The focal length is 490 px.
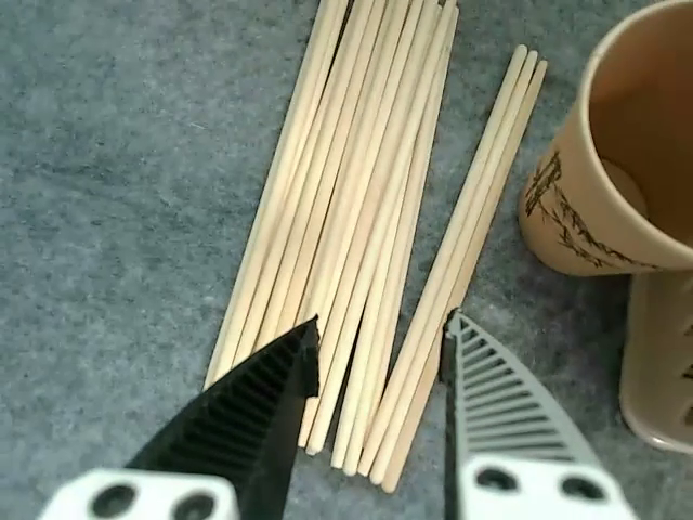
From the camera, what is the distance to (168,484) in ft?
0.243

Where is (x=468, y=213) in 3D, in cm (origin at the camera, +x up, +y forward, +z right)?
(1.9, 20.5, 5.2)

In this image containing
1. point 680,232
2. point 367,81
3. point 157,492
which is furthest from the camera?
point 367,81

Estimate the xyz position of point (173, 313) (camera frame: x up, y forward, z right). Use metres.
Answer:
(-0.021, 0.192, -0.067)

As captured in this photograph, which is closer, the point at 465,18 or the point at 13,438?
the point at 13,438

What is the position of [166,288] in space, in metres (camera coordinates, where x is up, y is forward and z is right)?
(-0.011, 0.193, -0.071)

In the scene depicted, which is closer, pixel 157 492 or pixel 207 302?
pixel 157 492

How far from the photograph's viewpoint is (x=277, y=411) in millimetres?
100

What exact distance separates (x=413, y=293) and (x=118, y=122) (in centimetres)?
14.0

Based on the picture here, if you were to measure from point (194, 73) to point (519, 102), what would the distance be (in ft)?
0.464

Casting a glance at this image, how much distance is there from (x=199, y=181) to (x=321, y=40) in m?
0.079

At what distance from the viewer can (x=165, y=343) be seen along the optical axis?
0.623 ft

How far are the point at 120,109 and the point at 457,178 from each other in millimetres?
144

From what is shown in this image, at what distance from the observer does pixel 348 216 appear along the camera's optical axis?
0.638ft

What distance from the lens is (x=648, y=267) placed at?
14.1 cm

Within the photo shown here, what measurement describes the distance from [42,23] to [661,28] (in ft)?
0.759

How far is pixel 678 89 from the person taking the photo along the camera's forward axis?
15.8cm

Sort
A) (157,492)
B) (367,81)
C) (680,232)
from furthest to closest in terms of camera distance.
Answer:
(367,81) > (680,232) > (157,492)

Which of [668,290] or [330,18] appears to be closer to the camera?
[668,290]

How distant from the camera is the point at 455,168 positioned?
0.211 meters

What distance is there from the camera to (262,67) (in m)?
0.212

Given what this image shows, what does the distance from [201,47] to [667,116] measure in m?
0.184

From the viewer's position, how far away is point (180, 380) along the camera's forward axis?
0.617 feet
